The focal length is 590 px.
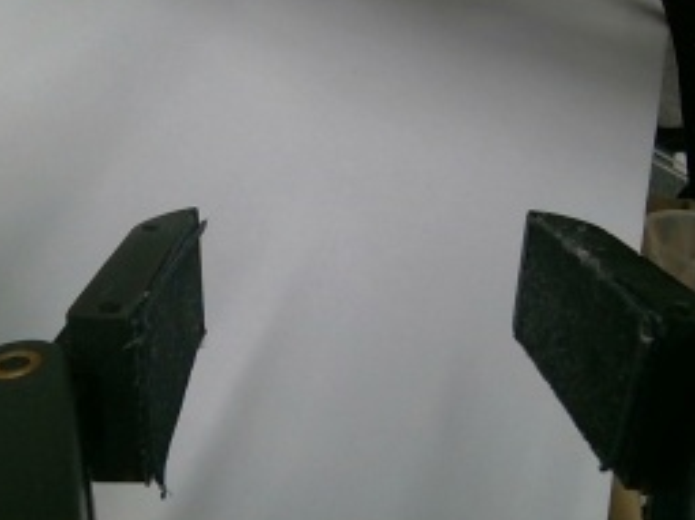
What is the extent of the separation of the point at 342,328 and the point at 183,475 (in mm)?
68

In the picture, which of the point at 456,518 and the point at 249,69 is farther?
the point at 249,69

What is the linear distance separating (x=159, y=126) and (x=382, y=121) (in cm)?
9.0

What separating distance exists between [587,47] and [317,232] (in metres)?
0.192

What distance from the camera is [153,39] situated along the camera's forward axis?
0.733ft

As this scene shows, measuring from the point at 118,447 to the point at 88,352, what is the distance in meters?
0.013

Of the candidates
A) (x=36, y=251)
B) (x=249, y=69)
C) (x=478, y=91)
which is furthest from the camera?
(x=478, y=91)

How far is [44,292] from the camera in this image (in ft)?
0.564

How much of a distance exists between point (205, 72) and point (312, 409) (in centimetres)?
13.4

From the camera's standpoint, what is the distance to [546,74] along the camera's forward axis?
289 mm

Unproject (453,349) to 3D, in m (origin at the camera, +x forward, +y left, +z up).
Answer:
(0.212, -0.037, -0.031)

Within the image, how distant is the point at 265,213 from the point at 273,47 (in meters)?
0.079

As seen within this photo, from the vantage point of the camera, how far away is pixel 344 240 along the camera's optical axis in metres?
0.215

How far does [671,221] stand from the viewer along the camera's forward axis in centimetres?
32.1

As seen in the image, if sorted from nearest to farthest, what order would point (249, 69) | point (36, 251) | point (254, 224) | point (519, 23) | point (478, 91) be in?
point (36, 251), point (254, 224), point (249, 69), point (478, 91), point (519, 23)

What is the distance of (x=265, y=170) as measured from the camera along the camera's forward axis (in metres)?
0.216

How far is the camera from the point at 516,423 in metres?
0.209

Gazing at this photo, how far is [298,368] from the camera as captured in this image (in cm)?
19.0

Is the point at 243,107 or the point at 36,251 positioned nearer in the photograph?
the point at 36,251

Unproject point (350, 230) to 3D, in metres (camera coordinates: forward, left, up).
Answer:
(0.218, 0.000, 0.011)

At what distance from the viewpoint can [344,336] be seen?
0.657 ft

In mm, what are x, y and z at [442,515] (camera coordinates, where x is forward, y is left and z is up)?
(187, -29, -79)
